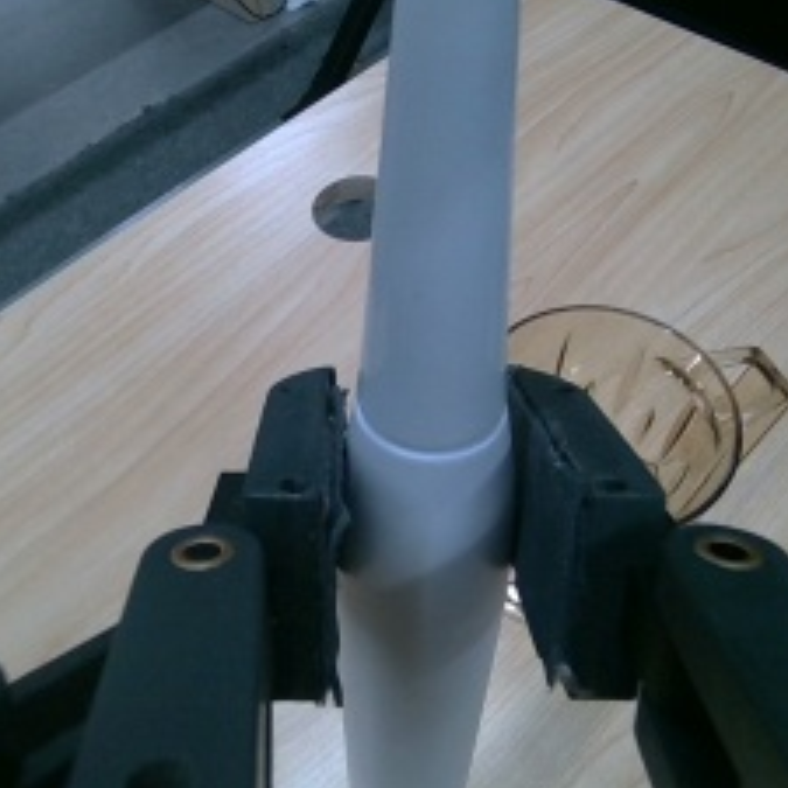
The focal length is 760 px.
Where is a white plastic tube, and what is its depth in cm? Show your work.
Position in the image: (422, 583)
Opposite edges: (358, 383), (501, 392)
Size in pixels = √((501 - 358)² + (392 - 383)²) = 143 px
Real size ≈ 1.7 cm
Depth = focal length × real size / size in pixels = 760 × 1.7 / 143 = 9.0 cm
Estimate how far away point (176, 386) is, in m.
0.357
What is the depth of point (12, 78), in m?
1.540
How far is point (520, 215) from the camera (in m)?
0.399
